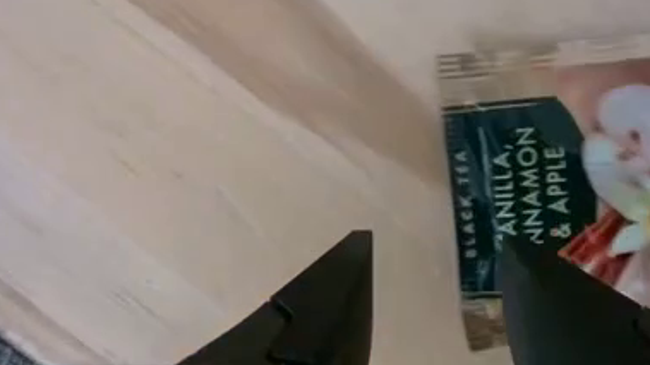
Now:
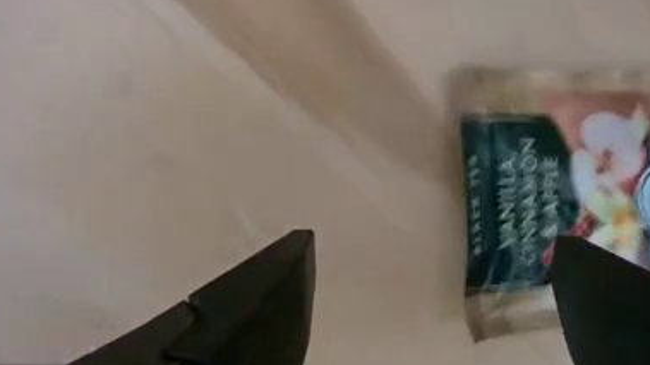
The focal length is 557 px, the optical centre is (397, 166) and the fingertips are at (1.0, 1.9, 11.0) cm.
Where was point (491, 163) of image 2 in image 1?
[481, 159]
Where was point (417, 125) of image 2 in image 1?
[408, 122]
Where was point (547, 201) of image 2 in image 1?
[554, 198]
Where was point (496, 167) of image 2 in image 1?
[487, 162]
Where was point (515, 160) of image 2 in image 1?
[510, 153]
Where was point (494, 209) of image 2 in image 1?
[488, 210]
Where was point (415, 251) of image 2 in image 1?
[412, 254]
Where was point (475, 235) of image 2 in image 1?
[467, 238]
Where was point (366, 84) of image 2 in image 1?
[349, 86]
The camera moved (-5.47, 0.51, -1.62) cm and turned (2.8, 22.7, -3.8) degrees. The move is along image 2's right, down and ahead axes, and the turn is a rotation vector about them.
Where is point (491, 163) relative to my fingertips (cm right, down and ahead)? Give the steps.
Match in image 1: (481, 159)
Lens distortion: small
With the camera's turn undone = (481, 159) rotated by (-2.8, -22.7, 3.8) degrees = (256, 185)
Disparity in x = 256 − 491 = -235 px
Pixels from centre = 256 − 397 = -141 px
Depth = (focal length × move right − pixels from centre × move ahead) / disparity = (557 × (-5.47) − (-141) × (-1.62)) / (-235) = (-3046.79 − 228.42) / (-235) = -3275.21 / (-235) = 13.9 cm
Right of the camera = (x − centre x) × depth / focal length = (491 − 397) × 13.9 / 557 = 2.3 cm
Down from the camera = (y − centre y) × depth / focal length = (163 − 166) × 13.9 / 557 = -0.1 cm
Offset = (right, down, depth) − fingertips = (2.3, -0.1, 13.9) − (1.0, 1.9, 11.0) = (1.3, -2.0, 2.9) cm
Is that point where the fingertips would close? no
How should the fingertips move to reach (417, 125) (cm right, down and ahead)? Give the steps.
Match in image 1: (408, 122)
Lens distortion: small
With the camera's turn undone = (408, 122) rotated by (-2.8, -22.7, 3.8) degrees = (180, 141)
Disparity in x = 180 − 417 = -237 px
Pixels from centre = 180 − 397 = -217 px
Depth = (focal length × move right − pixels from centre × move ahead) / disparity = (557 × (-5.47) − (-217) × (-1.62)) / (-237) = (-3046.79 − 351.54) / (-237) = -3398.33 / (-237) = 14.3 cm
Right of the camera = (x − centre x) × depth / focal length = (417 − 397) × 14.3 / 557 = 0.5 cm
Down from the camera = (y − centre y) × depth / focal length = (125 − 166) × 14.3 / 557 = -1.1 cm
Offset = (right, down, depth) − fingertips = (0.5, -1.1, 14.3) − (1.0, 1.9, 11.0) = (-0.5, -3.0, 3.3) cm
Is that point where the fingertips would close? no
